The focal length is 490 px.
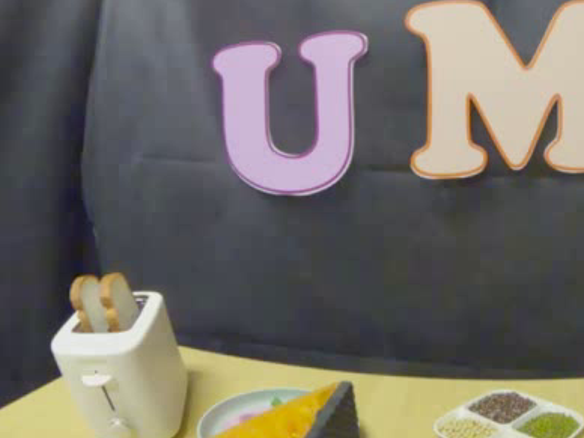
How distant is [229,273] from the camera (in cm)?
97.5

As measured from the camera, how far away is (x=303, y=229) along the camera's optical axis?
88.9cm

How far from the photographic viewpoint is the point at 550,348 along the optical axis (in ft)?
2.388

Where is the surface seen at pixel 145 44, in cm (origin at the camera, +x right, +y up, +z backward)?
(-35.1, 40.6, -98.5)

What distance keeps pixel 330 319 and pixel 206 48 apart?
0.635 m

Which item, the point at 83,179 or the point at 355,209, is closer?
the point at 355,209

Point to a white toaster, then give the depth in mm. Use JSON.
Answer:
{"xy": [122, 369], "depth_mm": 565}

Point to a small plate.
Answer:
[240,410]

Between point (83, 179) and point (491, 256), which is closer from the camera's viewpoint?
point (491, 256)

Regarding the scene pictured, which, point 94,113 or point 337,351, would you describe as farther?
point 94,113

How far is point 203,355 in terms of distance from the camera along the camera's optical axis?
90.8cm

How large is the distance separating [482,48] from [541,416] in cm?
64.5

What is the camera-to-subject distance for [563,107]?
657 mm

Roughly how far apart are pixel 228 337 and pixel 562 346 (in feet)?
2.148

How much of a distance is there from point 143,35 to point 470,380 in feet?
3.283

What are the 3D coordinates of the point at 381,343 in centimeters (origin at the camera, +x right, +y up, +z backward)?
(15.0, -26.0, -86.4)

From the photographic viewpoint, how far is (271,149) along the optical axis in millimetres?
888

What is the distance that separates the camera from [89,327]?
2.049 feet

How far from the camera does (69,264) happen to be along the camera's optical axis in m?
1.058
